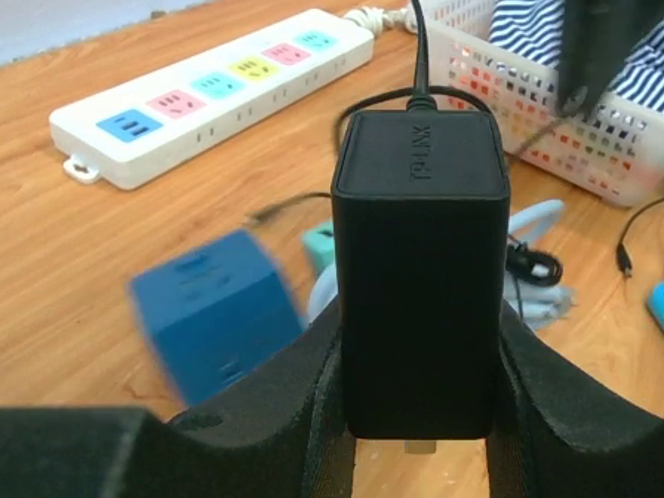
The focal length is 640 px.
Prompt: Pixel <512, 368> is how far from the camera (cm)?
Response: Roughly 9.4 cm.

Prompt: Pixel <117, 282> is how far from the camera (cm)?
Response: Roughly 40.4 cm.

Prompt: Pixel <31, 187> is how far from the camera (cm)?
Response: Roughly 46.1 cm.

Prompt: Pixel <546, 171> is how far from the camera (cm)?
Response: Roughly 52.6 cm.

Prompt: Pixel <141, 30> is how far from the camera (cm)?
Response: Roughly 64.6 cm.

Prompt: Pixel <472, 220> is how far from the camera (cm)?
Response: Roughly 8.7 cm.

